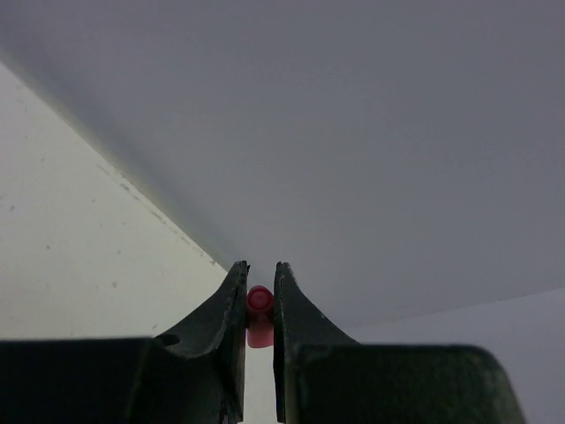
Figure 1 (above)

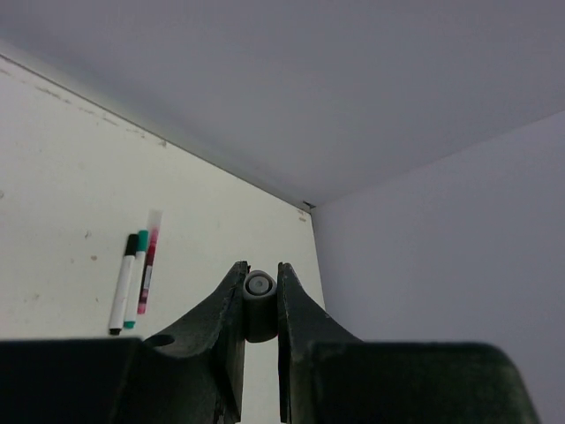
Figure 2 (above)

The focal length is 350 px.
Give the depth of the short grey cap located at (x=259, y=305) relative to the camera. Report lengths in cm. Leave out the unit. 11.9
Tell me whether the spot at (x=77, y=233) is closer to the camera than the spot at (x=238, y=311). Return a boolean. false
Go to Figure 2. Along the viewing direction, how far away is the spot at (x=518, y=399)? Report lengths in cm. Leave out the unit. 3.0
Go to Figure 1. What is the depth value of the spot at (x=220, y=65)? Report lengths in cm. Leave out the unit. 43.5
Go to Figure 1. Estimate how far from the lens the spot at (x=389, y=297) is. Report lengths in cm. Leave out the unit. 84.3
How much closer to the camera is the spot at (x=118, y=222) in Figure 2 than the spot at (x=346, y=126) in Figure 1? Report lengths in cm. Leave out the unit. 6.9
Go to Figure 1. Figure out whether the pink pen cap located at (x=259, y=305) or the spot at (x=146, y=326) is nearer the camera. pink pen cap located at (x=259, y=305)
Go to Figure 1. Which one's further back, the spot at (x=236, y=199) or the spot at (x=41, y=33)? spot at (x=236, y=199)
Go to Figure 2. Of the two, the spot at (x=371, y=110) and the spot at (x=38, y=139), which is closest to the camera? spot at (x=38, y=139)
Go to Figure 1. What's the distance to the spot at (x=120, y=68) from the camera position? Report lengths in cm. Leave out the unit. 44.0
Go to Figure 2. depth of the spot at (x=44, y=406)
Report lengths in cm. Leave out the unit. 2.9
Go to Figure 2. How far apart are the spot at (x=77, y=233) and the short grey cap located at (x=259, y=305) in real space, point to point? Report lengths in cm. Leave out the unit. 34.3
